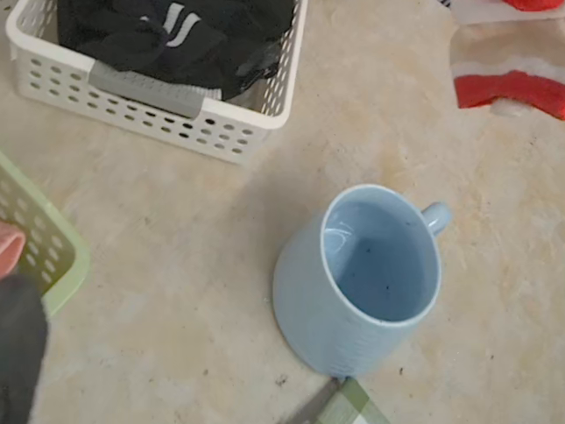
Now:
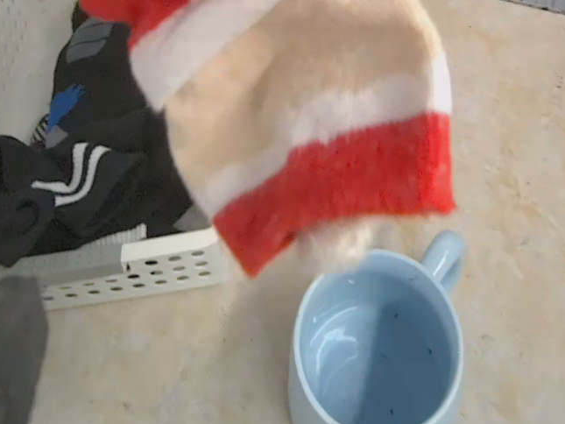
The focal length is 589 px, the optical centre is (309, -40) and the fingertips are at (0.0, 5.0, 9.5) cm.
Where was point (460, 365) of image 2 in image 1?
[431, 299]
